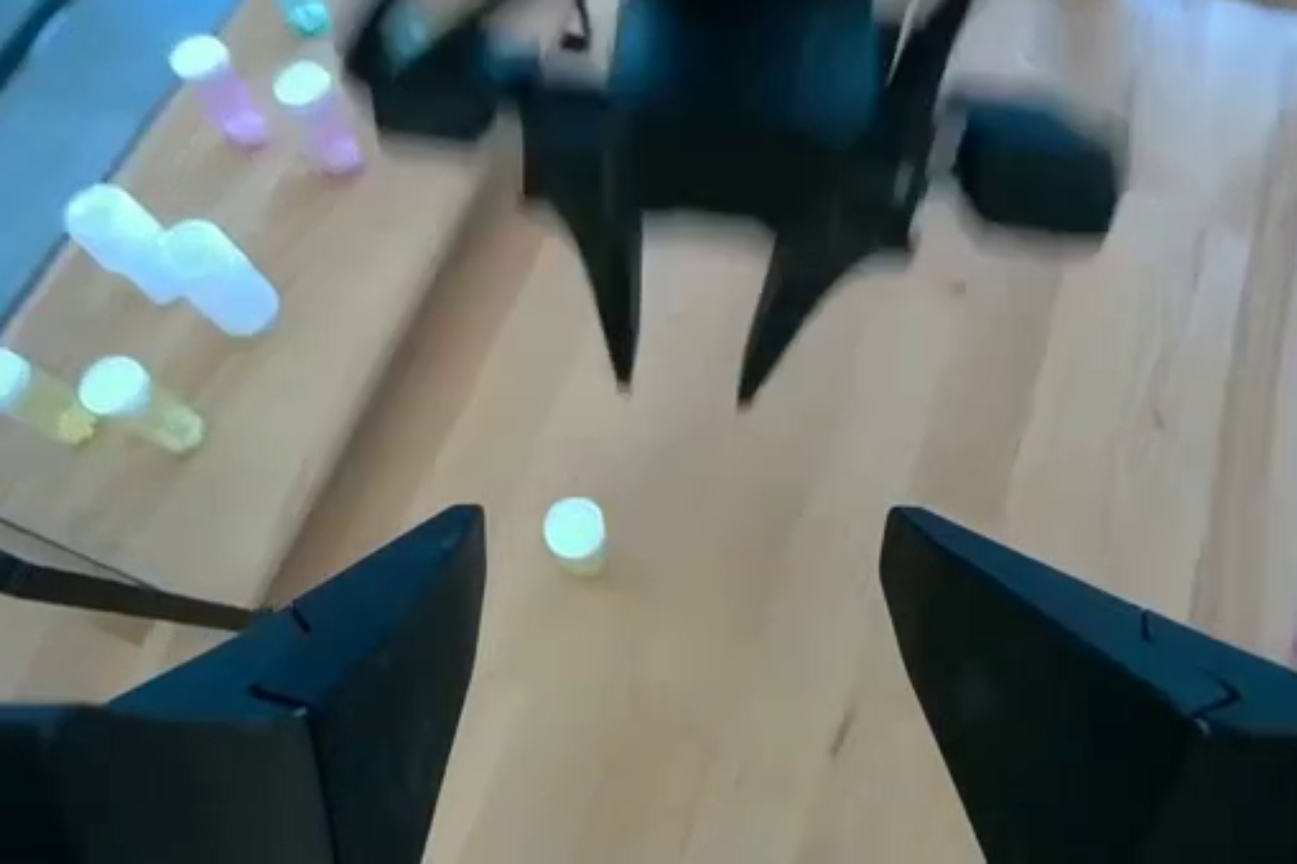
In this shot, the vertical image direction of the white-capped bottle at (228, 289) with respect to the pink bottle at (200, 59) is down.
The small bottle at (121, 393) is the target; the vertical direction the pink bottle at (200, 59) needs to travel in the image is down.
